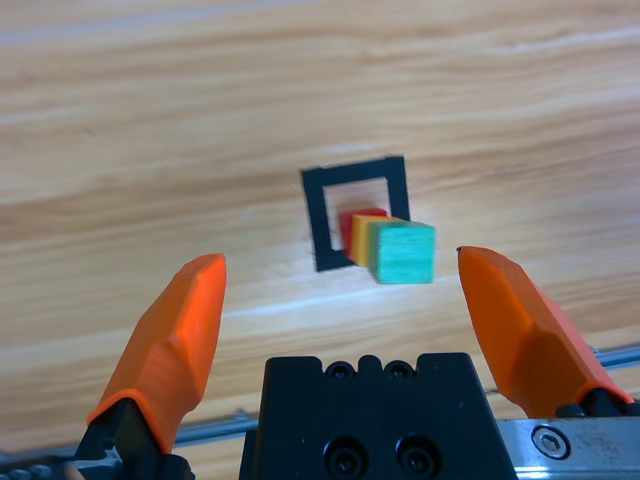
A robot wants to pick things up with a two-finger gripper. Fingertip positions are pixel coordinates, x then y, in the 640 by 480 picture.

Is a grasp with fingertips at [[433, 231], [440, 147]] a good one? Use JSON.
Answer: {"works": false, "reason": "finger_hits_object"}

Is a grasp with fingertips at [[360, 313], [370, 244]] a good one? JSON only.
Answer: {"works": false, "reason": "finger_hits_object"}

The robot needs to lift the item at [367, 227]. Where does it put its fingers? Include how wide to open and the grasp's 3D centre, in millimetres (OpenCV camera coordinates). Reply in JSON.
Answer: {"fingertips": [[378, 292], [407, 204]], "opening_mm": 71, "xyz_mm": [57, 5, 303]}

